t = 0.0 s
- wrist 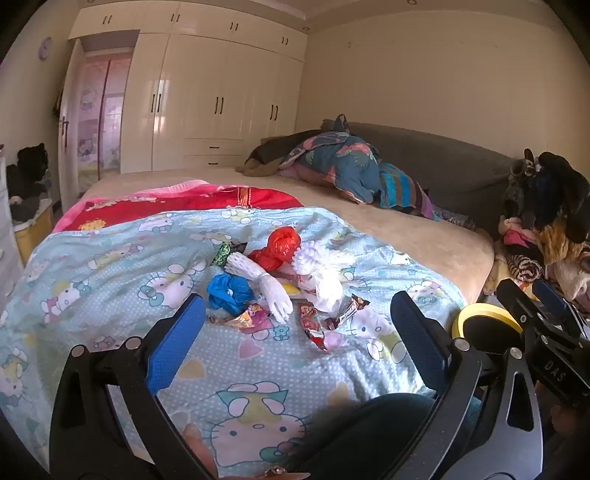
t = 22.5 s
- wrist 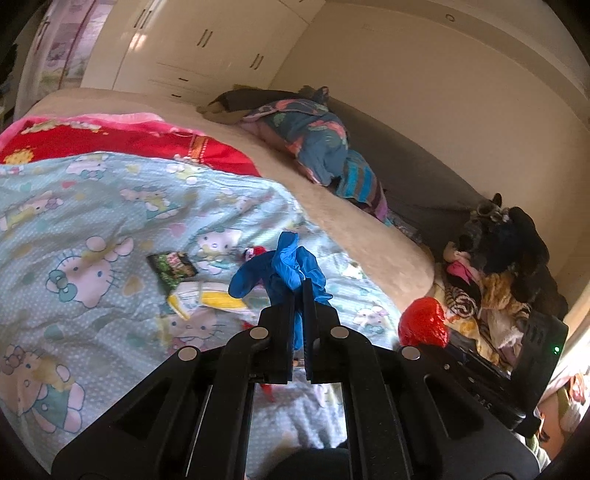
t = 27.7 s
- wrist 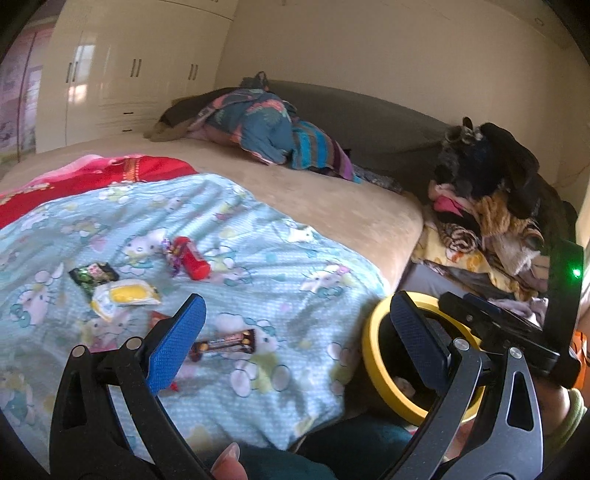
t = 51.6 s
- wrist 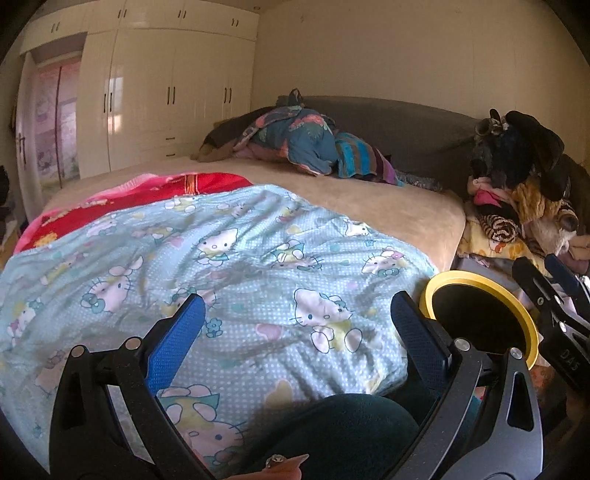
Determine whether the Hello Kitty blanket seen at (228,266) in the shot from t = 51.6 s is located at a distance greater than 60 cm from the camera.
no
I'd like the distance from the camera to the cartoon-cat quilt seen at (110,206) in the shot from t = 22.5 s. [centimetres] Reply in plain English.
The depth is 27.5 cm.
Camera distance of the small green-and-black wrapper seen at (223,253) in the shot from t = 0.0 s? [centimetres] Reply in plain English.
The camera is 35.2 cm from the small green-and-black wrapper seen at (223,253) in the shot from t = 0.0 s.
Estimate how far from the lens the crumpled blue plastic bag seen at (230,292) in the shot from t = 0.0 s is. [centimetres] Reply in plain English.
Its depth is about 31.5 cm.
